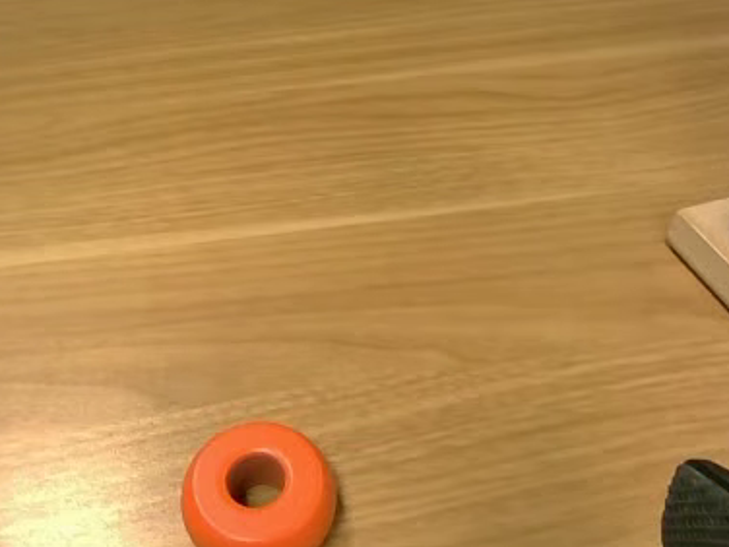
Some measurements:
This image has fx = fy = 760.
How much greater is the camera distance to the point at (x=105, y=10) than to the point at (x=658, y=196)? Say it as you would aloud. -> eleven centimetres
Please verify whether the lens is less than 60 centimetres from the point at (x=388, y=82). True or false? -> true
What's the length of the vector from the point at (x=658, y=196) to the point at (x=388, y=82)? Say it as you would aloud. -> fourteen centimetres
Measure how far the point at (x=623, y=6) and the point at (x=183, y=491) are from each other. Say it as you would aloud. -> thirty-nine centimetres
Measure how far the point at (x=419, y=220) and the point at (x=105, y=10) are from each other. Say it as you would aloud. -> twenty-six centimetres
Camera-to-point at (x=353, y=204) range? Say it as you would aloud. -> thirty-three centimetres
